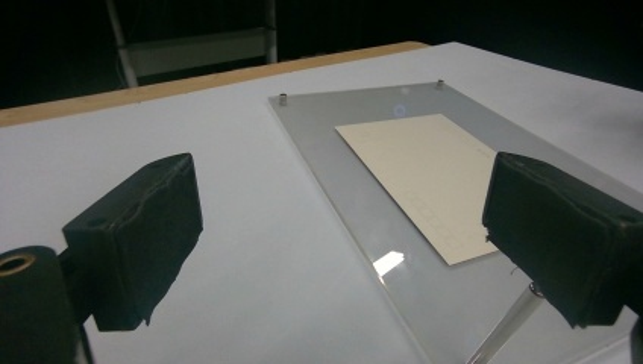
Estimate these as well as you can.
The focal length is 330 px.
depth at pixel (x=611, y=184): 287 millimetres
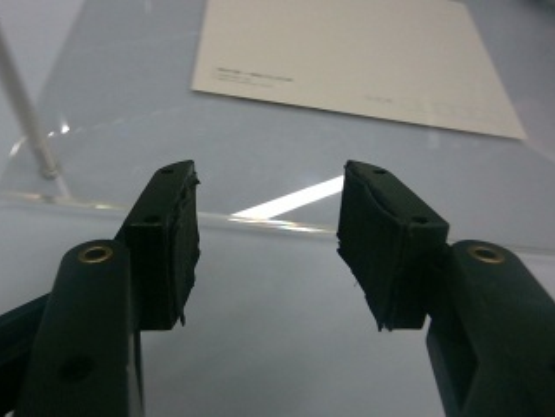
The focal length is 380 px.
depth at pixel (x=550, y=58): 281 millimetres
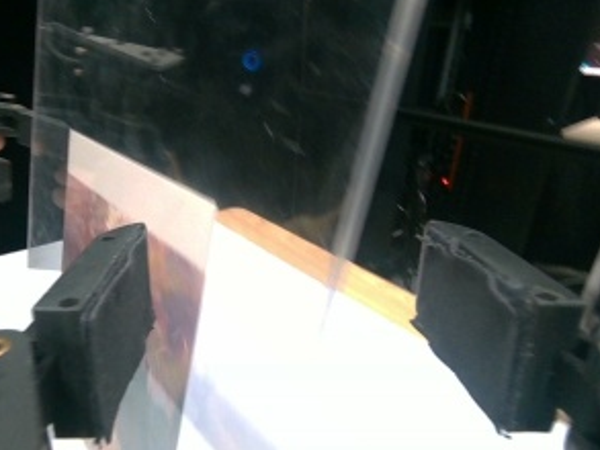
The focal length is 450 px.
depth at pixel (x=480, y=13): 1806 millimetres
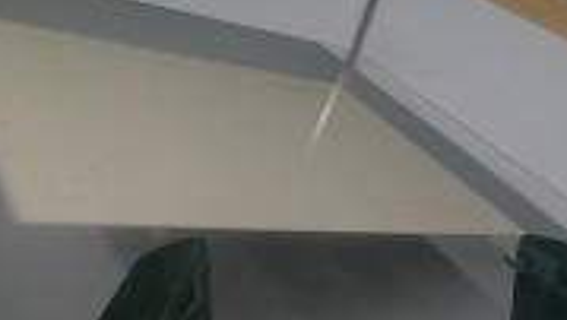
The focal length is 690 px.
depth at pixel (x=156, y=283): 86 millimetres
